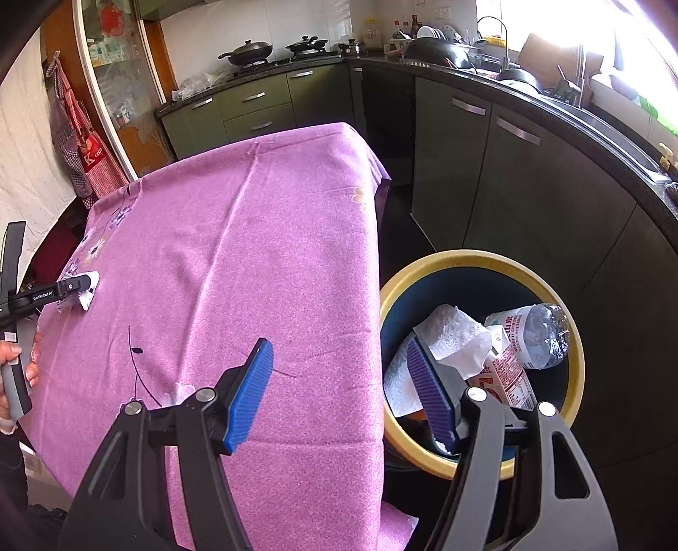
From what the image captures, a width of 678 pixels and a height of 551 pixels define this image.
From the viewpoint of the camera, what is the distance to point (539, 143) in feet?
1.156

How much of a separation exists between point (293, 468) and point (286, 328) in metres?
0.097

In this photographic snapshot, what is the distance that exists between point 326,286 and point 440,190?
81.8cm

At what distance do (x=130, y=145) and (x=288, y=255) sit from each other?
4.764ft

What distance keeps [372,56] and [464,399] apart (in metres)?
1.678

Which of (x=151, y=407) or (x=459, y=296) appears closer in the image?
(x=151, y=407)

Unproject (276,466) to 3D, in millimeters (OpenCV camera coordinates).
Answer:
(-36, 110, 122)

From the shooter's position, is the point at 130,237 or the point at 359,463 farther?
the point at 130,237

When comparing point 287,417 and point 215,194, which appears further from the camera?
point 215,194

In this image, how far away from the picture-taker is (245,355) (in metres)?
0.171

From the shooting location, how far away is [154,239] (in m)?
0.285

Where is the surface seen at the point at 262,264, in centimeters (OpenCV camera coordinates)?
(-6.6, -1.3, 22.5)

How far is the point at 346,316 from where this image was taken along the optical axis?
0.181 m

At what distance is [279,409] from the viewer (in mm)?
146

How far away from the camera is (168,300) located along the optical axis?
0.214m

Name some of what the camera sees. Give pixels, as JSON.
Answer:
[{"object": "trash bin", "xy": [576, 382]}]

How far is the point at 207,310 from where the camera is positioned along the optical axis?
7.90 inches

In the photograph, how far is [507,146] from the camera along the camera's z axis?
1.480ft
